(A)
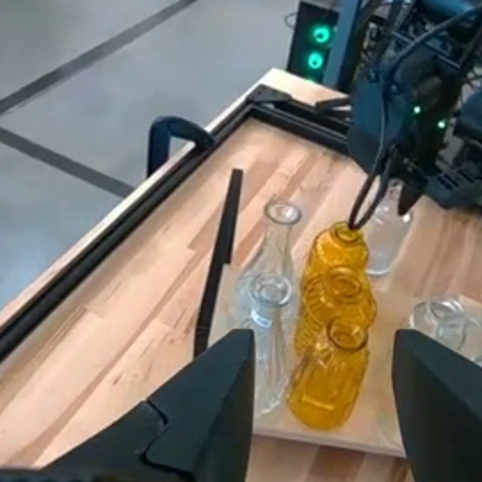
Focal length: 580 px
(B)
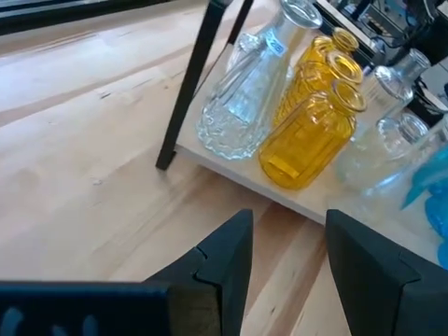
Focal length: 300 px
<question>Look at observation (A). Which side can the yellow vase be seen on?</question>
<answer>right</answer>
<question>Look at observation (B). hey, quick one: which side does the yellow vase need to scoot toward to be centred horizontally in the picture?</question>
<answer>left</answer>
